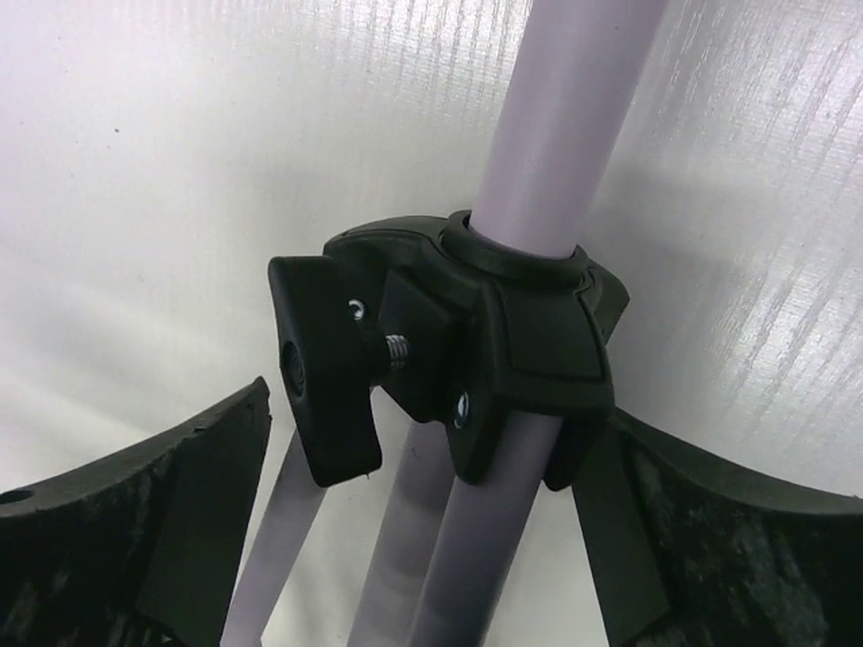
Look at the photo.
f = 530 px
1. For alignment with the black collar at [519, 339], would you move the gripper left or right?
Right
